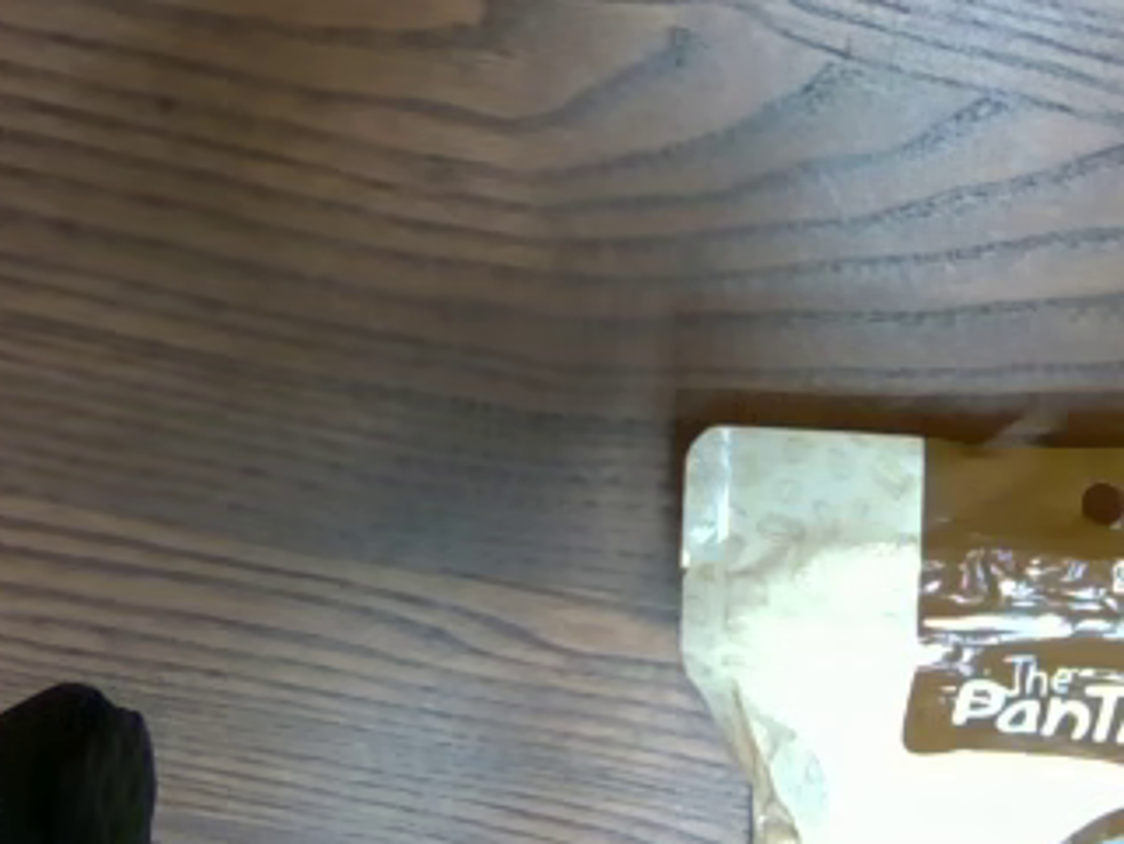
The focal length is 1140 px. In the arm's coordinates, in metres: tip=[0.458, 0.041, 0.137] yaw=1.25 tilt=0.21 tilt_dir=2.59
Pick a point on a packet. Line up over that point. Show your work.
Packet: pixel (1006, 625)
Where the gripper would land: (640, 347)
Error right in the image ≈ 0.065 m
Error up in the image ≈ -0.041 m
Image right, in the arm's axes = (cos(yaw), sin(yaw)) = (cos(1.25), sin(1.25)) = (0.315, 0.949)
Image up, in the arm's axes = (-sin(yaw), cos(yaw)) = (-0.949, 0.315)
Move = error right * image right + error up * image up = 0.065 * (0.315, 0.949) + (-0.041) * (-0.949, 0.315) = (0.059, 0.049) m
Target = tip + move = (0.458, 0.041) + (0.059, 0.049) = (0.517, 0.090) m
Distance to move = sqrt(0.059^2 + 0.049^2) = 0.077 m
Lined up before moving (within 0.02 m)? 0.077 >= 0.02, so no
